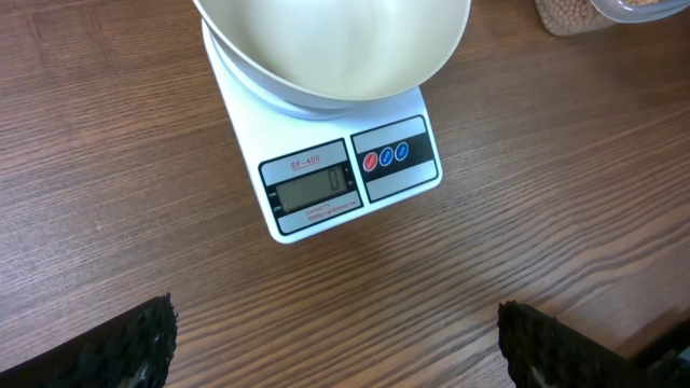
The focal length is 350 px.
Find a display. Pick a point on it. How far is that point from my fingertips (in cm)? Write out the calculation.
Where the fingertips would meet: at (343, 318), depth ≈ 9.5 cm
Display: at (309, 189), depth ≈ 25.7 cm
Ahead = object depth - fingertip depth = 25.7 - 9.5 = 16.2 cm
Right of the fingertips ≈ -2.6 cm
Down from the fingertips ≈ -3.8 cm
Total distance = √(ahead² + right² + down²) = √(16.2² + (-2.6)² + (-3.8)²) = 16.8 cm
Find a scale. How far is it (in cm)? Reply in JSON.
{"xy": [341, 162], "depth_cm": 26.5}
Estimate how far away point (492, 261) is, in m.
0.32
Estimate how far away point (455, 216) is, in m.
0.31
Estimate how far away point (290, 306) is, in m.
0.26
